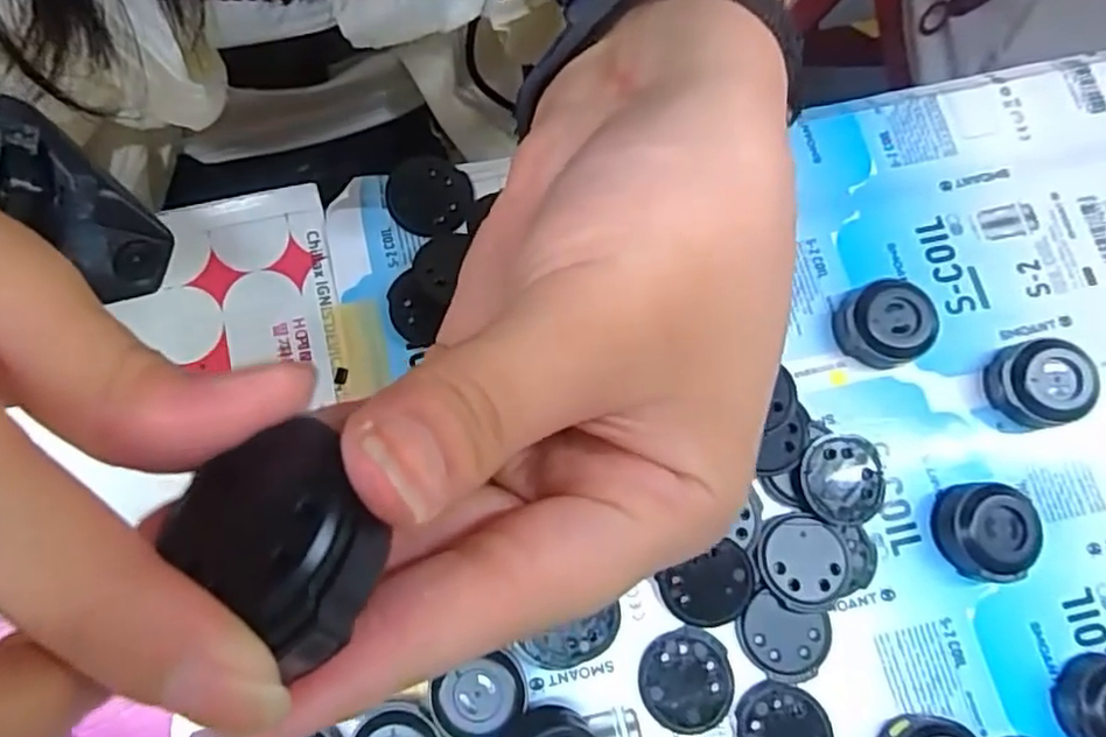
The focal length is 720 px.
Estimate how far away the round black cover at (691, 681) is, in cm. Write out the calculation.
Endpoints: (685, 628), (685, 735)
Physical size ≈ 3.3 cm
Size in pixels = 735 - 628 = 107 px
Distance from the camera = focal length × physical size / size in pixels = 720 × 3.3 / 107 = 22.2 cm
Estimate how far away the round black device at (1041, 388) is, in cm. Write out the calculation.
Endpoints: (983, 383), (1100, 383)
Physical size ≈ 4.0 cm
Size in pixels = 1100 - 983 = 117 px
Distance from the camera = focal length × physical size / size in pixels = 720 × 4.0 / 117 = 24.6 cm
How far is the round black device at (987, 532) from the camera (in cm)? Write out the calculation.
Endpoints: (931, 532), (1043, 532)
Physical size ≈ 3.6 cm
Size in pixels = 1043 - 931 = 112 px
Distance from the camera = focal length × physical size / size in pixels = 720 × 3.6 / 112 = 23.1 cm
